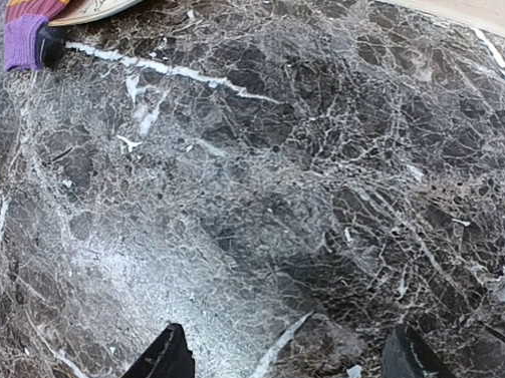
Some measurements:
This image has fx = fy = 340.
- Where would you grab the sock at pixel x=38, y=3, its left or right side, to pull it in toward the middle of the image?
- right
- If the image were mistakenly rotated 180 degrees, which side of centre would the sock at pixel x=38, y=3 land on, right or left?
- right
